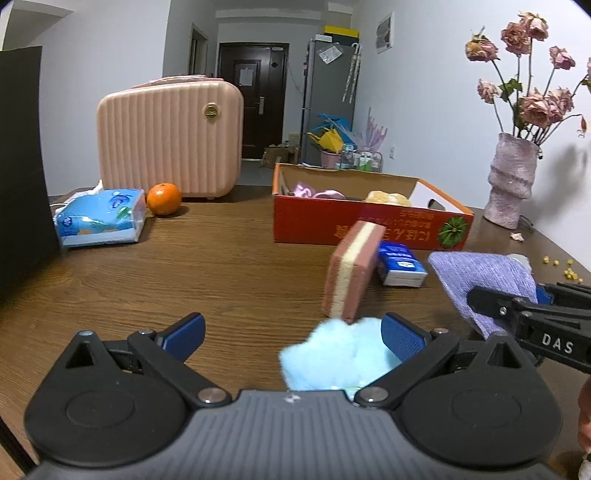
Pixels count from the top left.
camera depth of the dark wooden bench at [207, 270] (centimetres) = 32.0
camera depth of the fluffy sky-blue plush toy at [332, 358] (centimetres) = 15.9
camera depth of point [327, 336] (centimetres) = 17.0
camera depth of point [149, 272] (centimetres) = 30.2
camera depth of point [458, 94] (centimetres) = 100.1
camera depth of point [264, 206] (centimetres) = 51.8
